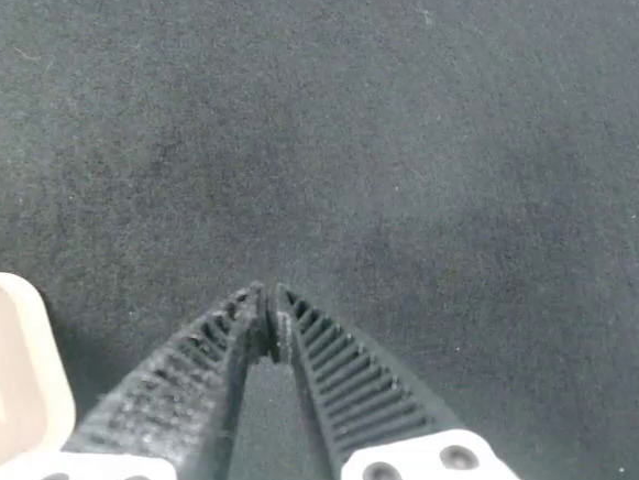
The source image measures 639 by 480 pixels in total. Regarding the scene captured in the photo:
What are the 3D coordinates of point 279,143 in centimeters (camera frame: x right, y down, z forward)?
(-1.7, -4.1, 21.1)

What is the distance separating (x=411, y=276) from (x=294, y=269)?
0.048 meters

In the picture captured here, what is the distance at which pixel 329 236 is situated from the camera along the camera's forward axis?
0.204 m

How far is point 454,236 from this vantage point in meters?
0.210

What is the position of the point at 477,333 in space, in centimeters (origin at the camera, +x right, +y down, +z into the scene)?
(6.3, 3.7, 20.2)

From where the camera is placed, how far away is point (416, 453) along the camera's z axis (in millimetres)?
79

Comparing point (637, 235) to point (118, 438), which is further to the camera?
point (637, 235)

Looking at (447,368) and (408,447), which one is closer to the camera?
(408,447)

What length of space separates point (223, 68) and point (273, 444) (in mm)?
155

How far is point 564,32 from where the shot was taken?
234 millimetres

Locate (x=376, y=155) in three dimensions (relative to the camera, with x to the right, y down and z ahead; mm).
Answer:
(24, -36, 214)

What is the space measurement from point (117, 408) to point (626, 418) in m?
0.196

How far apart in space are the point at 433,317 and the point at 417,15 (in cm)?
13.7

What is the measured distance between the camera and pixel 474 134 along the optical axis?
8.66 inches

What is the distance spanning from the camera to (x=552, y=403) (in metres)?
0.199

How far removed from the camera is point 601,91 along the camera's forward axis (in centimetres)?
22.8

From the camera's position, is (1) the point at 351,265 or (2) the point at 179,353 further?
(1) the point at 351,265

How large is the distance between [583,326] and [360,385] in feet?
0.488

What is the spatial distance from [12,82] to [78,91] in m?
0.028

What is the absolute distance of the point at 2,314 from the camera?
163 millimetres

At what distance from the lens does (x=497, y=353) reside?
0.660 feet
